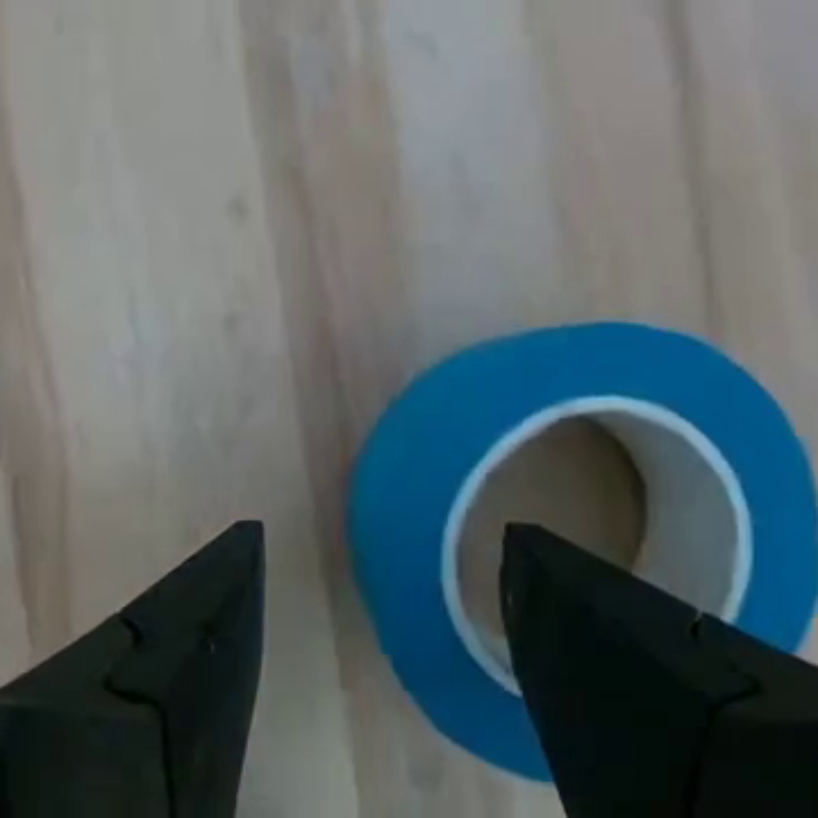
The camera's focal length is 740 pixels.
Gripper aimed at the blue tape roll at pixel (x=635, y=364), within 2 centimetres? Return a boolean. false
